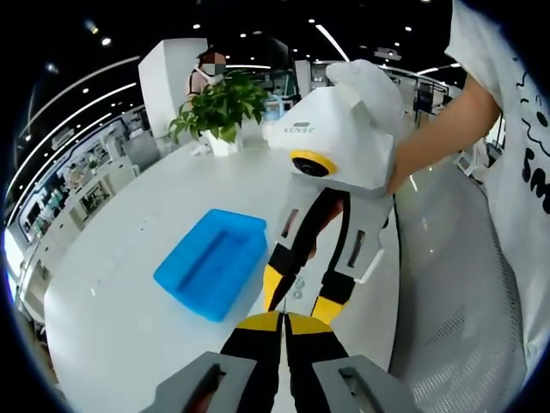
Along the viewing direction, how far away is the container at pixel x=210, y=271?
28.2cm
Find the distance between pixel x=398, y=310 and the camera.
19.8cm
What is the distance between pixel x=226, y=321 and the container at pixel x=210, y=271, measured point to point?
9.5cm
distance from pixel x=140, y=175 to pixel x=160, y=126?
245.1cm
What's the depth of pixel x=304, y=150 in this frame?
8.5cm
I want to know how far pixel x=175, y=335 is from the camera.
19.9cm
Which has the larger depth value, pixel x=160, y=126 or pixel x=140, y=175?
Pixel x=160, y=126
